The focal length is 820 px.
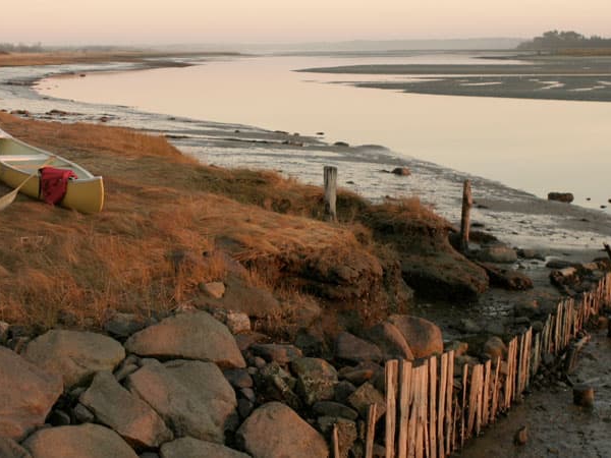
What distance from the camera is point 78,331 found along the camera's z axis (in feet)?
25.3

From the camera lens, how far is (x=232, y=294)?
9.50 metres

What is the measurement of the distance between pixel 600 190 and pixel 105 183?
14.7m

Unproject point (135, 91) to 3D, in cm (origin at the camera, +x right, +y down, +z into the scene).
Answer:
(-1225, -997, 5928)

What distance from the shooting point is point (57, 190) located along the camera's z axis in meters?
11.0

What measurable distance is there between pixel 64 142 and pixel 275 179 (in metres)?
5.42

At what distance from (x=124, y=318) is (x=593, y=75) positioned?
6553cm

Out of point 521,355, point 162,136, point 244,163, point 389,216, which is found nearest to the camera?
point 521,355

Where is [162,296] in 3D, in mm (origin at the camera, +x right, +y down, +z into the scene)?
(-1566, 741, 8977)

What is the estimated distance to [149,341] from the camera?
25.6ft

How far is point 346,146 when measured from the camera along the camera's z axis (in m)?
28.9

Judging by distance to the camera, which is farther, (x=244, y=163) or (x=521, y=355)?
(x=244, y=163)

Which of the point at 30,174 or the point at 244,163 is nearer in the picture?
the point at 30,174

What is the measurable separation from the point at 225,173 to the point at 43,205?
477 cm

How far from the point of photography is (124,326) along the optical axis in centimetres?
814

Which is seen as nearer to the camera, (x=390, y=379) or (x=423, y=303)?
(x=390, y=379)

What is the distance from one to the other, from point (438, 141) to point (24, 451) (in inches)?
1031

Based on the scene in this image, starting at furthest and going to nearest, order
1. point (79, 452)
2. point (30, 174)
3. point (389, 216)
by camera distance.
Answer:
point (389, 216)
point (30, 174)
point (79, 452)

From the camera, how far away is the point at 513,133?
3340 centimetres

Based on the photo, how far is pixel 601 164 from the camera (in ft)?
86.7

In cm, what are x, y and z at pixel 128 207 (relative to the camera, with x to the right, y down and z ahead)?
(-247, -31, 1145)

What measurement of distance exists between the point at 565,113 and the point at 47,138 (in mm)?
29316

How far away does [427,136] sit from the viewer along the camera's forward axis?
32.1 metres
